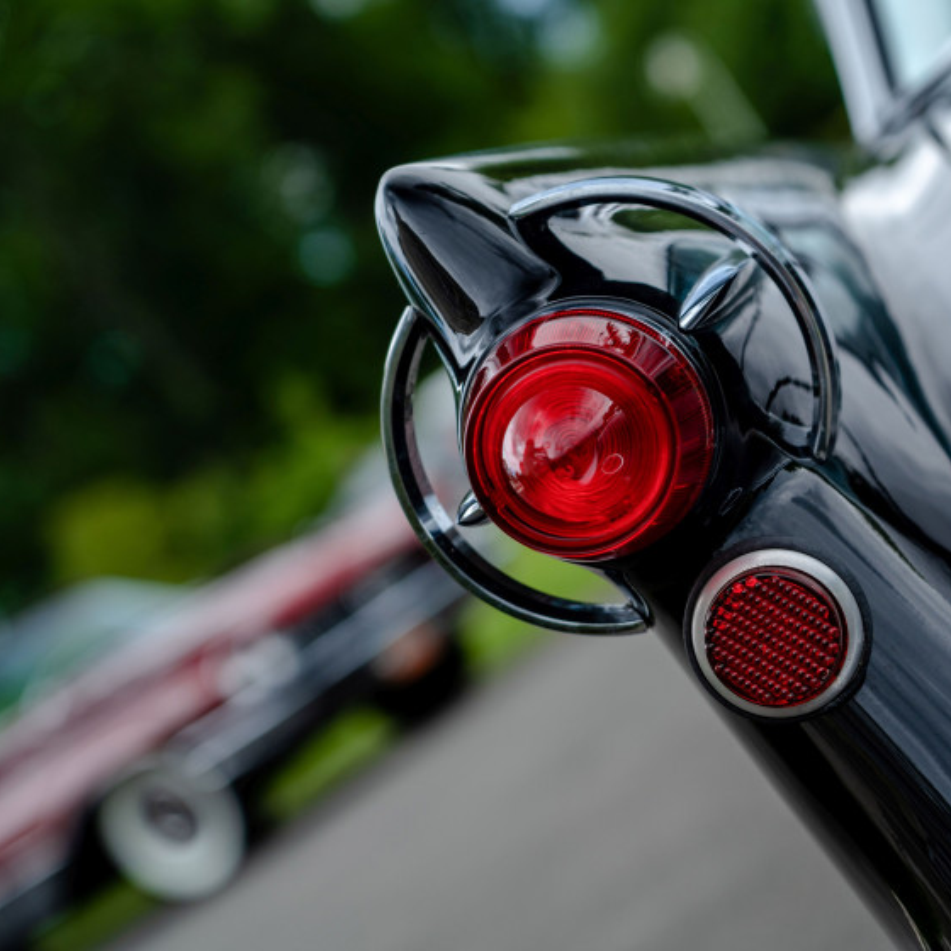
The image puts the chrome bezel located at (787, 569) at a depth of 87.8 centimetres.
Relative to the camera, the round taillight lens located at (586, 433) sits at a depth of 86.6 centimetres.
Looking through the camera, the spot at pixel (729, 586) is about 88.0 centimetres away.
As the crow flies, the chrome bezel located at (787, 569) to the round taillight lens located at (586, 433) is 11.2 centimetres.
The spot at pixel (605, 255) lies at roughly 89.1 centimetres from the camera.
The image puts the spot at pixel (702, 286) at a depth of 88.8 centimetres.
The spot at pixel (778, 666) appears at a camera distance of 87.8 centimetres.
